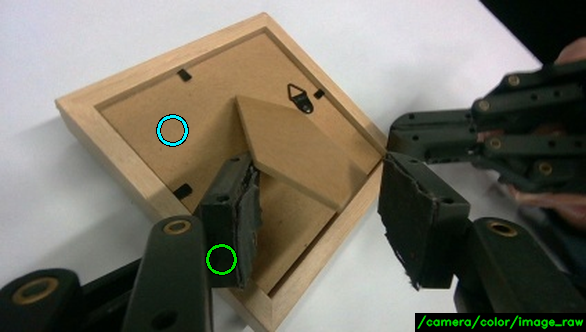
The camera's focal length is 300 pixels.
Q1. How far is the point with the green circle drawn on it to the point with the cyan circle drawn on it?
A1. 7.7 centimeters

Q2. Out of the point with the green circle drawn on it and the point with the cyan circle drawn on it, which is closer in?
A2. The point with the green circle drawn on it

